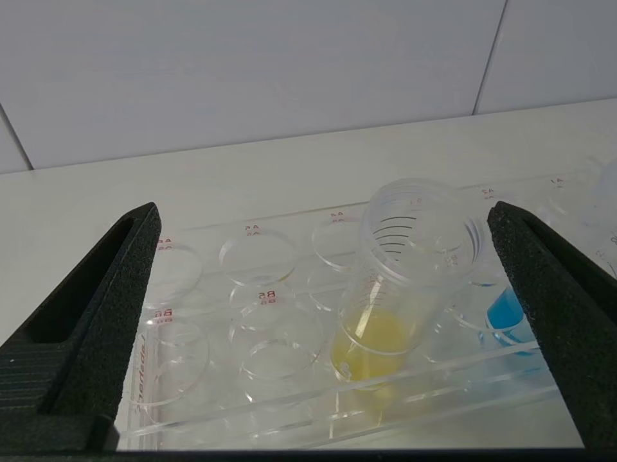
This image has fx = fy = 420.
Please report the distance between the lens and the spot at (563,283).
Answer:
It's about 86 mm away.
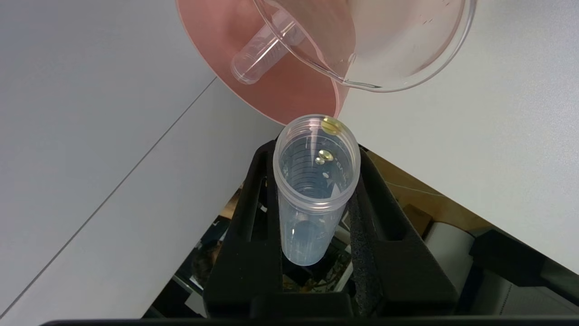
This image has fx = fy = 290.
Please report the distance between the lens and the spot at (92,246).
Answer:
It's about 401 mm away.
